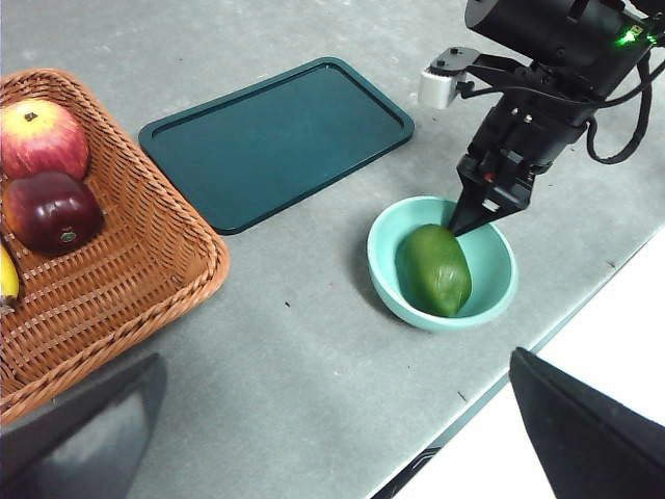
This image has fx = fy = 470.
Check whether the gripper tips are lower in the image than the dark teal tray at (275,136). Yes.
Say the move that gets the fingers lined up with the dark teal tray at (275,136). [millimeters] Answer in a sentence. Aligning the claw with the dark teal tray at (275,136) in the tool frame takes 70 millimeters left and 8 millimeters up.
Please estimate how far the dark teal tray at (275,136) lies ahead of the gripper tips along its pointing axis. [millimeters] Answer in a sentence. The approach depth from the fingertips to the dark teal tray at (275,136) is about 410 millimeters.
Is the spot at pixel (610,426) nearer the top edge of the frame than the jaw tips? No.
